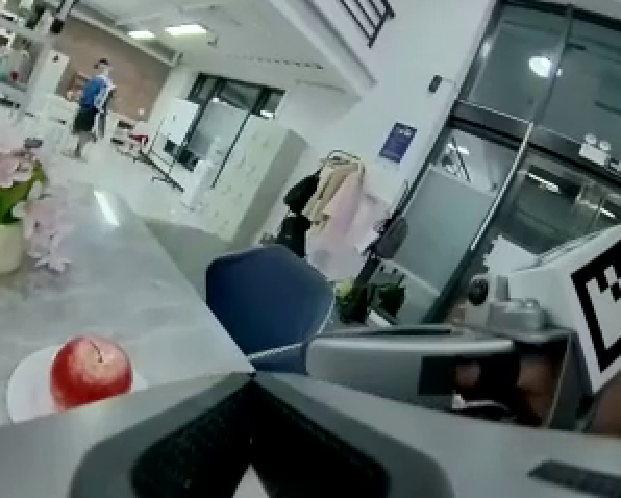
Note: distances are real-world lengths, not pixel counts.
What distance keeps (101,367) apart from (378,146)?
12.120ft

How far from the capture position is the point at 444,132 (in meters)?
3.477

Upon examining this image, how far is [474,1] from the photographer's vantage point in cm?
303.8

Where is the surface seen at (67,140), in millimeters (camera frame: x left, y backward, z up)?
(3706, -3780, 1663)

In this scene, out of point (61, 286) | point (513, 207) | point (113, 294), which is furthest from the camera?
point (513, 207)

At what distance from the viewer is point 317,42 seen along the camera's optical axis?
112.62 inches

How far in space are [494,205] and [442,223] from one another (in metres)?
0.584

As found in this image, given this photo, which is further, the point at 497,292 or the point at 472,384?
the point at 497,292

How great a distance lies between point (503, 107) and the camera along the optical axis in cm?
317.7

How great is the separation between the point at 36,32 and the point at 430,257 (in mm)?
4024

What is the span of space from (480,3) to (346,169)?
2.691 meters

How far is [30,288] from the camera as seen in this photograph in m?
0.332

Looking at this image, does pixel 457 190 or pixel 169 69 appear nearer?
pixel 457 190

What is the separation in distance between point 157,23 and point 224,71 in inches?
54.72

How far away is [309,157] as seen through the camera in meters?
4.055

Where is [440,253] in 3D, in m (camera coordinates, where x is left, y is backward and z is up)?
(-1.412, -3.393, -0.055)

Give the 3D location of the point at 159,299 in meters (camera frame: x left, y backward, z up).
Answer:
(0.263, -0.511, -0.093)

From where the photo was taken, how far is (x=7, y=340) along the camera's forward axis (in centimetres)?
24.9

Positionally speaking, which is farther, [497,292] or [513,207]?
[513,207]

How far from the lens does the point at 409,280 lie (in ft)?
11.685

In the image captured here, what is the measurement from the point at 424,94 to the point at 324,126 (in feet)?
4.315

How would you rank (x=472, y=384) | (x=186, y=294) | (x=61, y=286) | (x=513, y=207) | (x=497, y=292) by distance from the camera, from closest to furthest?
1. (x=472, y=384)
2. (x=497, y=292)
3. (x=61, y=286)
4. (x=186, y=294)
5. (x=513, y=207)

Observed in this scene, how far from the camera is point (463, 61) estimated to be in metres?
3.111
